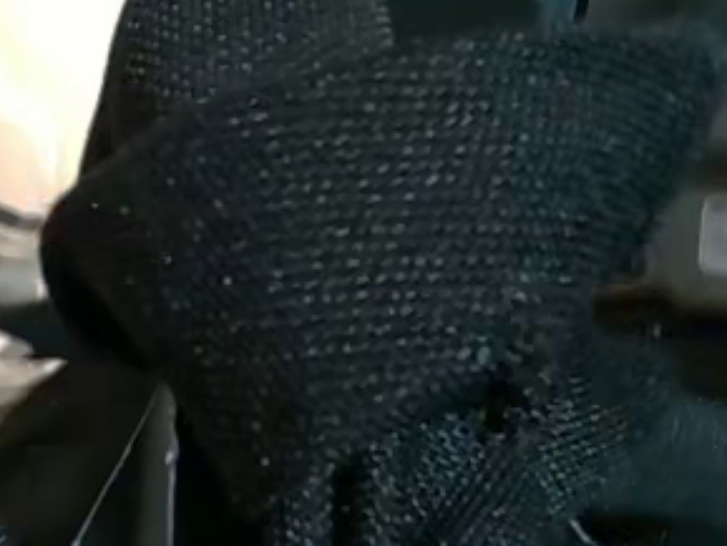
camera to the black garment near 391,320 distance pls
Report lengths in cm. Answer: About 7.1 cm.
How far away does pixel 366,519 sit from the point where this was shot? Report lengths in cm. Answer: About 7.2 cm.
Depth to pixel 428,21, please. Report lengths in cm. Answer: About 25.5 cm.
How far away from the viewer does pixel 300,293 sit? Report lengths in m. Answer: About 0.070 m.
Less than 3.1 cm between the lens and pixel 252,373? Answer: No.
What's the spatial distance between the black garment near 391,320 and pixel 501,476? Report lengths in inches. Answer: About 0.6 in.
